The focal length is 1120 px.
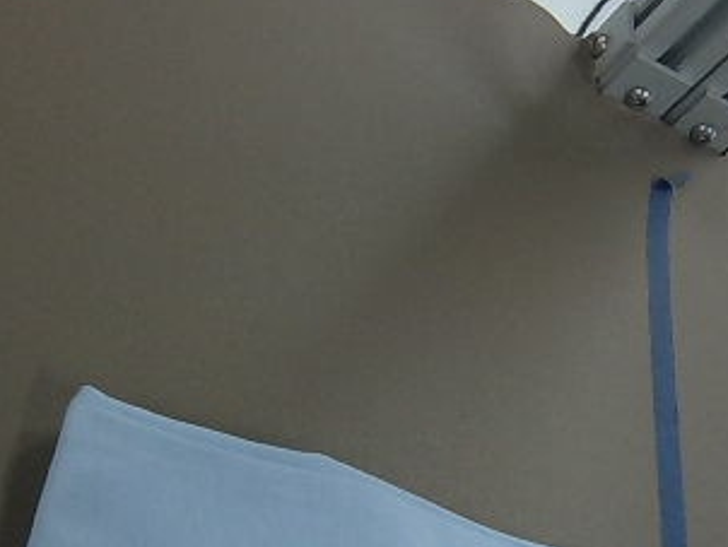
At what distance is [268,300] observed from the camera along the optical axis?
309 millimetres

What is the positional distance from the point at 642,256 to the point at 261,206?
0.150 metres

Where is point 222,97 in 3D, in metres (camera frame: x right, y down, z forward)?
(-0.042, -0.053, 0.342)

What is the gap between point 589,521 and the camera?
12.70 inches

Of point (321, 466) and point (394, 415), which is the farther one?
point (394, 415)

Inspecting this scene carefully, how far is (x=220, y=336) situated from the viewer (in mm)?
294

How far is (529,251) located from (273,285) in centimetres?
10.1

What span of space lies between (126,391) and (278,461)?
0.137 ft

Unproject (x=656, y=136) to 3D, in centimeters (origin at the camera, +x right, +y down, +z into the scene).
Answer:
(11.4, -5.3, 44.3)

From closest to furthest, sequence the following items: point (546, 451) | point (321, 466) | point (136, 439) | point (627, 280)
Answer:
point (136, 439)
point (321, 466)
point (546, 451)
point (627, 280)

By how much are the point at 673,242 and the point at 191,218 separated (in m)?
0.193

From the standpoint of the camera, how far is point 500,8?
43.7cm

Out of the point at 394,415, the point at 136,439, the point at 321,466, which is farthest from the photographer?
the point at 394,415

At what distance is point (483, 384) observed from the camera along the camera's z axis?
33.2 centimetres

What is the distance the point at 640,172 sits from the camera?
0.429 m

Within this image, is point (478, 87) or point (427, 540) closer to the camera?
point (427, 540)

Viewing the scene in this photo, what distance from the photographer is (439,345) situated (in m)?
0.331

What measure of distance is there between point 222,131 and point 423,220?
6.9 cm

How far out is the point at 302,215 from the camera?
13.09 inches

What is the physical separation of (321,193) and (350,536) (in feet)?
0.361

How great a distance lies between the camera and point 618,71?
0.428 metres

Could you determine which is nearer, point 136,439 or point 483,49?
point 136,439

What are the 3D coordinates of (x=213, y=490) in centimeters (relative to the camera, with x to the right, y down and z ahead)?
(-3.6, 5.2, 26.7)
